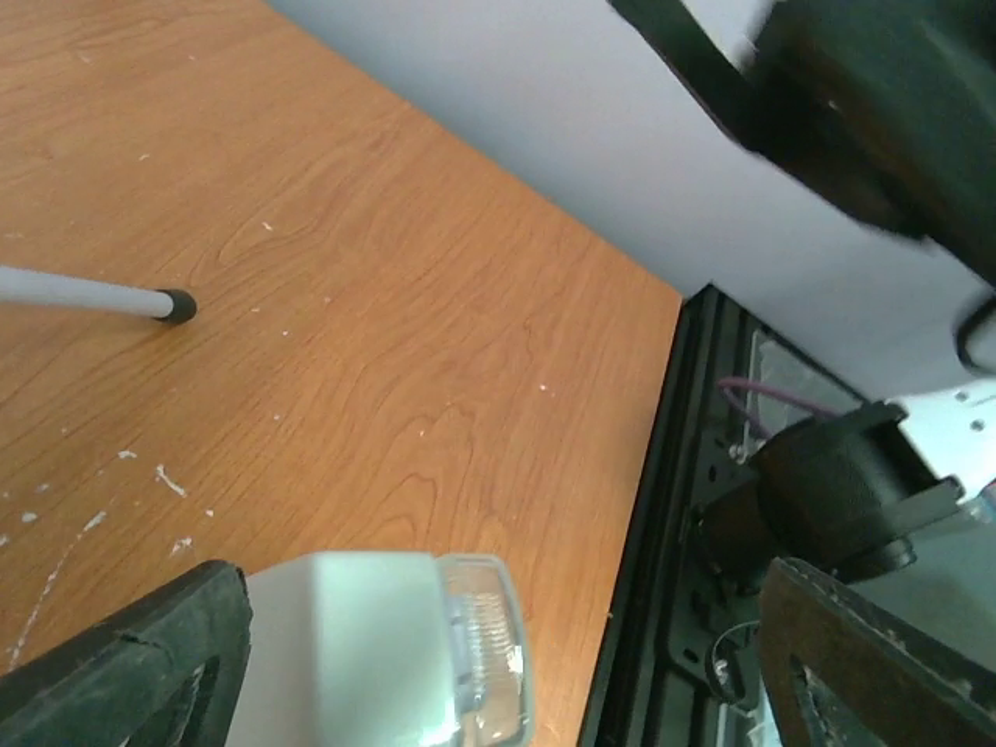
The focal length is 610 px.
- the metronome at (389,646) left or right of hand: Left
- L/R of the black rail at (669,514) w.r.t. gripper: Right
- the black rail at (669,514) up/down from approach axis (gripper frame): Down 19.5cm
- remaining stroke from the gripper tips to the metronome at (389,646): 0.5cm
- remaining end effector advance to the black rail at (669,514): 27.5cm
